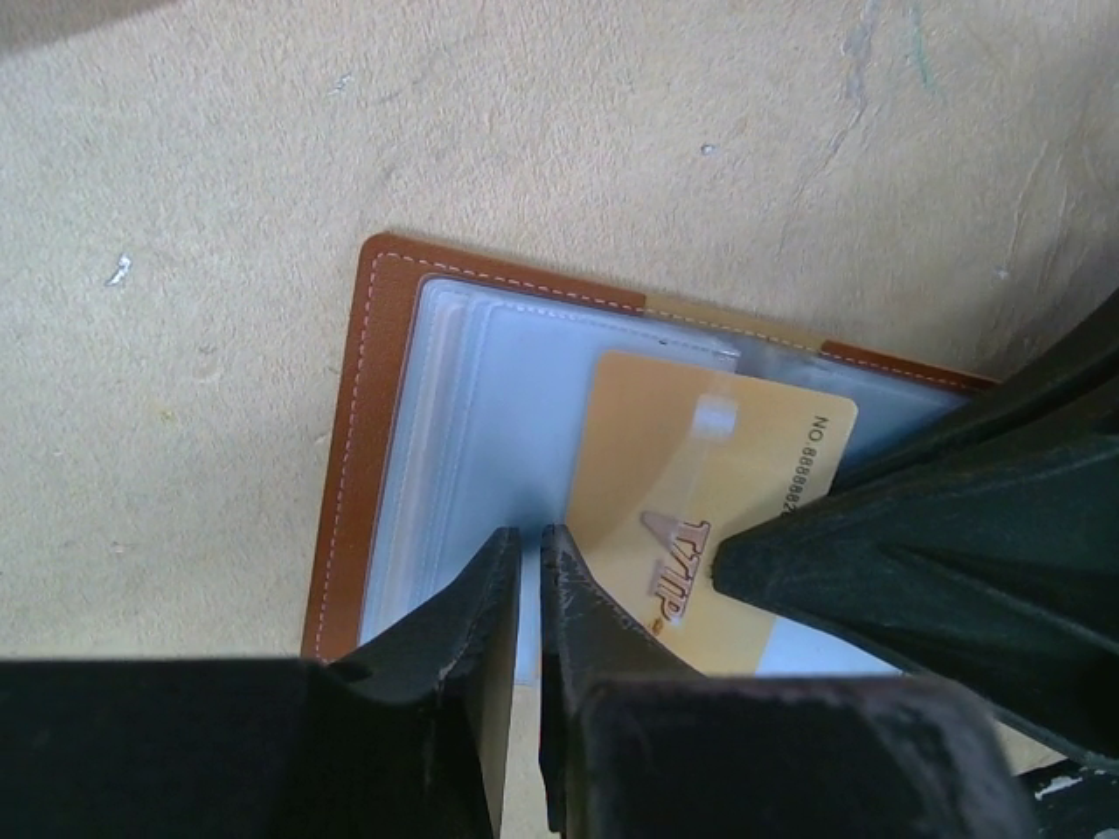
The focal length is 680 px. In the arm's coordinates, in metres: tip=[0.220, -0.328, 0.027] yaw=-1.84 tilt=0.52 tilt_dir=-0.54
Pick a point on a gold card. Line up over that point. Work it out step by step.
Gold card: at (693, 453)
Spot straight below the gripper: (524, 512)
Error right in the picture ≈ 0.036 m
Error up in the picture ≈ 0.017 m
Picture right, in the arm's axes = (cos(yaw), sin(yaw)) = (cos(-1.84), sin(-1.84)) = (-0.266, -0.964)
Picture up, in the arm's axes = (-sin(yaw), cos(yaw)) = (0.964, -0.266)
Move = error right · picture right + error up · picture up = 0.036 · (-0.266, -0.964) + 0.017 · (0.964, -0.266) = (0.007, -0.039) m
Goal = tip + move = (0.220, -0.328) + (0.007, -0.039) = (0.227, -0.367) m
Distance to move = √(0.007² + (-0.039)²) = 0.040 m
Lined up before moving (within 0.02 m)? 0.040 ≥ 0.02, so no
